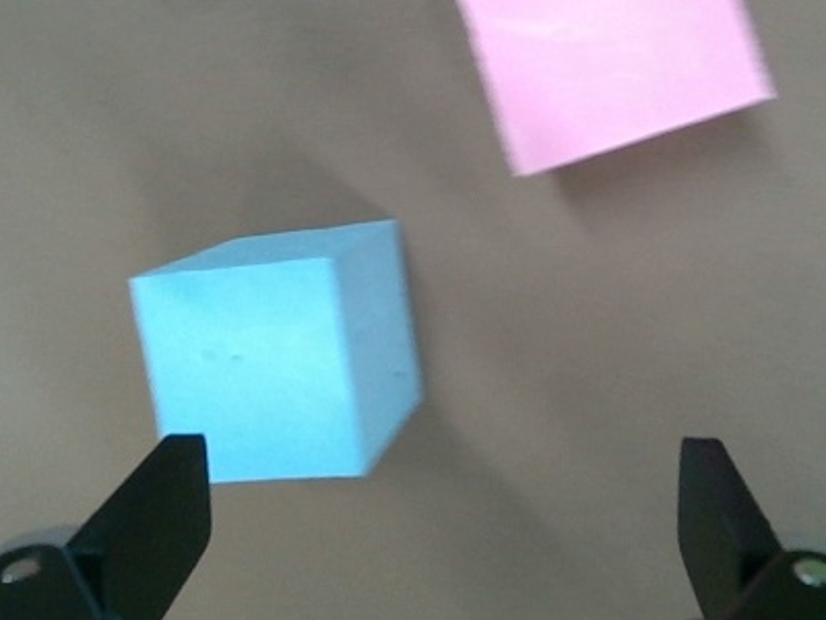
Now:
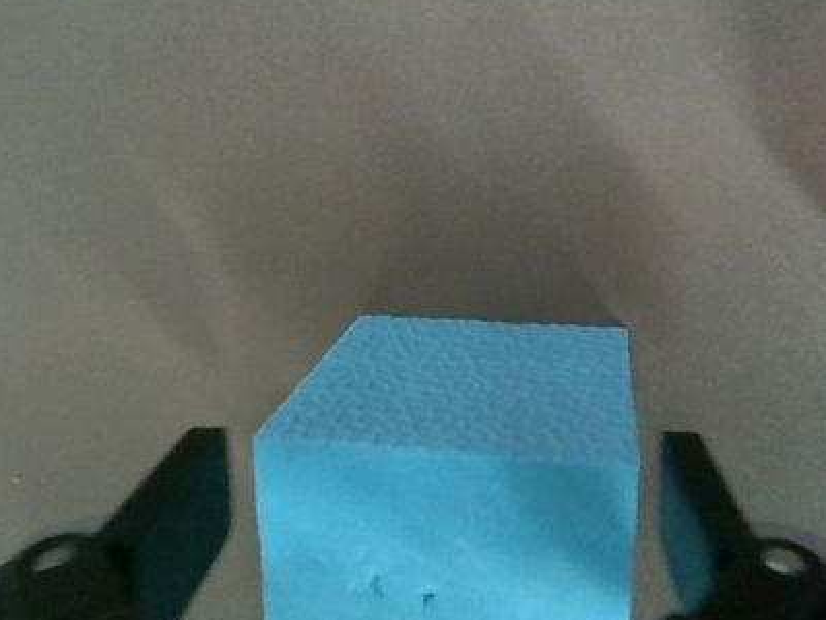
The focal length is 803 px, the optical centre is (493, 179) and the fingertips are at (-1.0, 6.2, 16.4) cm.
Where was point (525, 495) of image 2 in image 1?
[275, 285]
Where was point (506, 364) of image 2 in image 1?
[296, 238]
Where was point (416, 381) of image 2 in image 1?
[239, 251]
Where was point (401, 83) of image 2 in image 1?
[239, 85]
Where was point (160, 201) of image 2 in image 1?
[107, 183]
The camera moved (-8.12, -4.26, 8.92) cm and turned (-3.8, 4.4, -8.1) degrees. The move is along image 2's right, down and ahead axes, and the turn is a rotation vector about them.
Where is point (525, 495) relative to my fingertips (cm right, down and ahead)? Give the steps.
In image 1: (275, 285)
Lens distortion: small
With the camera's turn undone = (275, 285) rotated by (3.8, -4.4, 8.1) degrees = (199, 197)
Shift in x = 199 − 525 = -326 px
Pixels from centre = 199 − 493 = -294 px
Depth = (focal length × move right − pixels from centre × move ahead) / shift = (803 × (-8.12) − (-294) × 8.92) / (-326) = (-6520.36 − (-2622.48)) / (-326) = -3897.88 / (-326) = 12.0 cm
Right of the camera = (x − centre x) × depth / focal length = (525 − 493) × 12.0 / 803 = 0.5 cm
Down from the camera = (y − centre y) × depth / focal length = (495 − 179) × 12.0 / 803 = 4.7 cm
Offset = (right, down, depth) − fingertips = (0.5, 4.7, 12.0) − (-1.0, 6.2, 16.4) = (1.5, -1.5, -4.4) cm
Between the fingers? no
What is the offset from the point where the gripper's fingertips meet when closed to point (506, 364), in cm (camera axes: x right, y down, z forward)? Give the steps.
In image 1: (296, 238)
Lens distortion: small
With the camera's turn undone = (296, 238) rotated by (3.8, -4.4, 8.1) degrees = (227, 152)
Shift in x = 227 − 506 = -279 px
Pixels from centre = 227 − 493 = -266 px
Depth = (focal length × move right − pixels from centre × move ahead) / shift = (803 × (-8.12) − (-266) × 8.92) / (-279) = (-6520.36 − (-2372.72)) / (-279) = -4147.64 / (-279) = 14.9 cm
Right of the camera = (x − centre x) × depth / focal length = (506 − 493) × 14.9 / 803 = 0.2 cm
Down from the camera = (y − centre y) × depth / focal length = (364 − 179) × 14.9 / 803 = 3.4 cm
Offset = (right, down, depth) − fingertips = (0.2, 3.4, 14.9) − (-1.0, 6.2, 16.4) = (1.2, -2.8, -1.5) cm
Between the fingers? no
